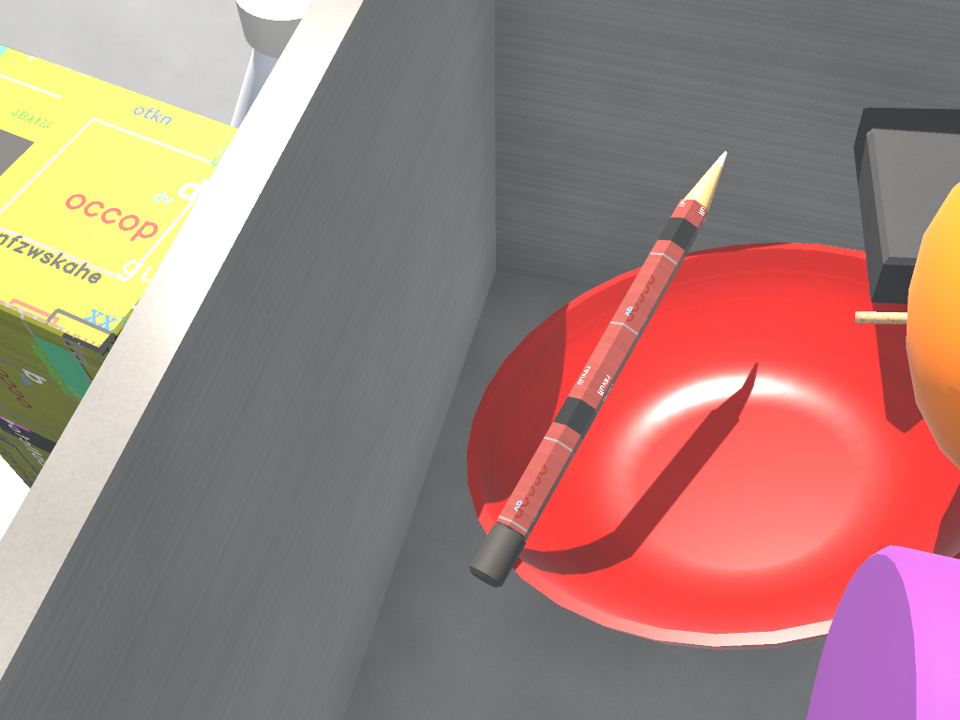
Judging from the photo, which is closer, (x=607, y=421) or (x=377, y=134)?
(x=377, y=134)

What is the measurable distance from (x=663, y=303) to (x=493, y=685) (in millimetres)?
144

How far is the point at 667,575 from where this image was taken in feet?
0.86

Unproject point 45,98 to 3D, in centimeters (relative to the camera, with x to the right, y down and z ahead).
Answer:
(-11.4, -6.8, 26.1)

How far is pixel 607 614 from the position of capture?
224mm

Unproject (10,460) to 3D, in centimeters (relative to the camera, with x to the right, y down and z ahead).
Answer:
(-16.1, 3.5, 34.2)

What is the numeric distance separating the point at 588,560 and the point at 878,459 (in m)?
0.09

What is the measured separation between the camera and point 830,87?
32.0cm

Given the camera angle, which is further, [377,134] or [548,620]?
[548,620]

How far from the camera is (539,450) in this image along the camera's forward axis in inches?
9.83

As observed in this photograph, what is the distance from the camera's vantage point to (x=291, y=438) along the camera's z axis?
223 mm

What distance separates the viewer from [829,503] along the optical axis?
0.27 metres

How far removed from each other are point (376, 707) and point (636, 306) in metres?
0.17

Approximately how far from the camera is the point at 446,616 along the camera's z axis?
35.7cm

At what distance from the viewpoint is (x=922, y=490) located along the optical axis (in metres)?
0.26

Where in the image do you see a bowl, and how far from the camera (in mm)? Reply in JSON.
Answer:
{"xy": [722, 451], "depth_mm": 290}

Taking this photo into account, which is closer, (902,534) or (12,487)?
(902,534)

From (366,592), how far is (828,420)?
0.16 meters
